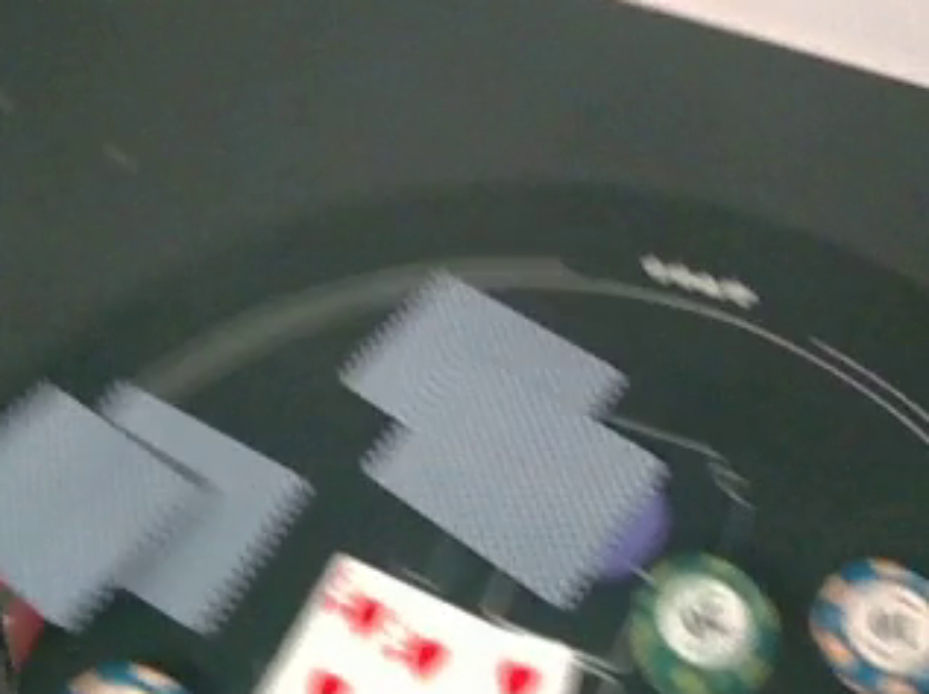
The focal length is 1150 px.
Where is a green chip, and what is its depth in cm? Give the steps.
Position in the image: (701, 628)
Opposite edges: (641, 591), (767, 681)
Span in the image = √((767 - 641)² + (681 - 591)²) = 155 px
Physical span ≈ 4.4 cm
Distance from the camera = focal length · physical span / span in the image = 1150 · 4.4 / 155 = 32.6 cm
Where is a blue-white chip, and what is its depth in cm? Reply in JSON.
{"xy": [889, 628], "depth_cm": 34.5}
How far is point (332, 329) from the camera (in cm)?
44.2
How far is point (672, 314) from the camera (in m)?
0.43
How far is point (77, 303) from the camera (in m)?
0.46
